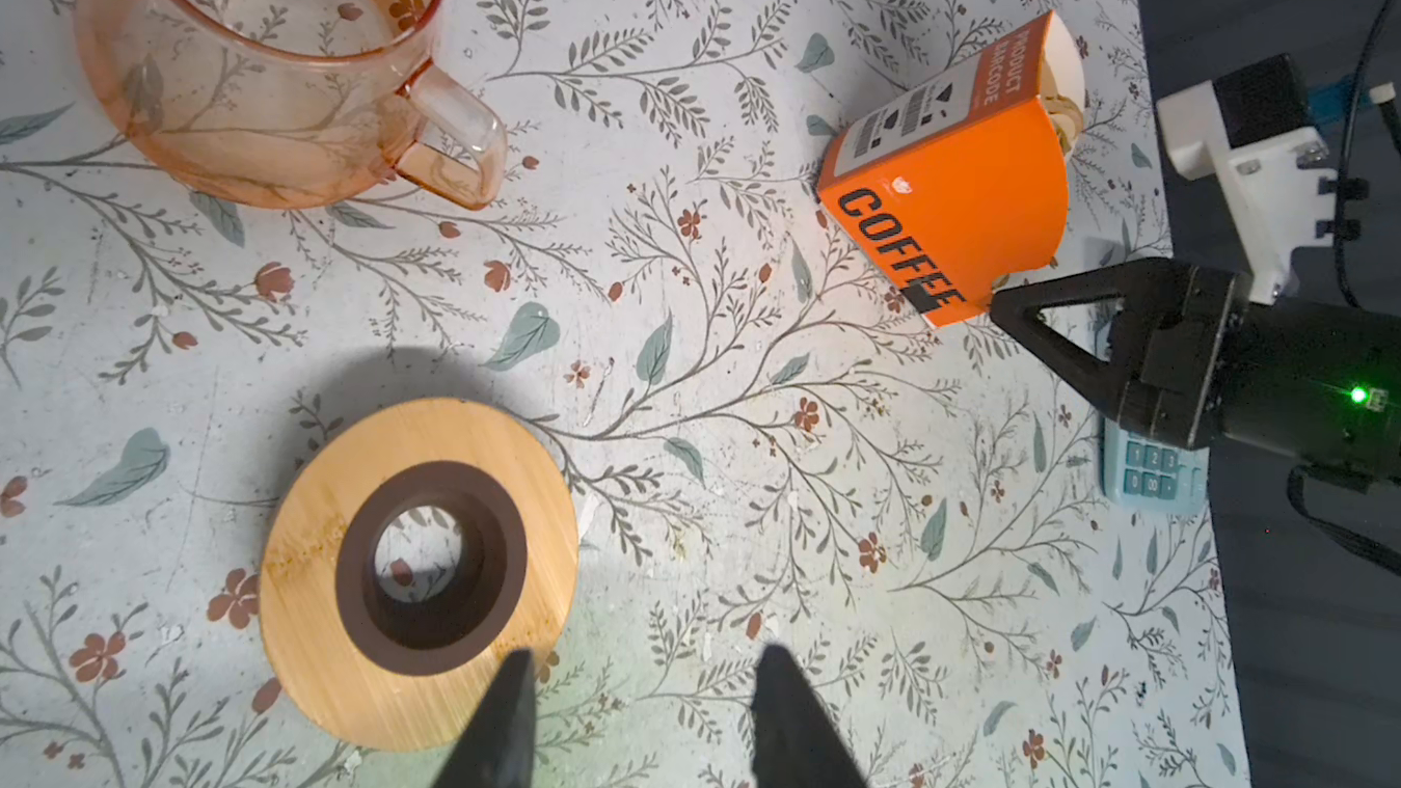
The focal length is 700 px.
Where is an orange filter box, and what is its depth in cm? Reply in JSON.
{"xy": [944, 174], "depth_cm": 31.5}
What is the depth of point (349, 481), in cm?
21.4
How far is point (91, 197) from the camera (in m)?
0.213
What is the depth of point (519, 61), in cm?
29.2
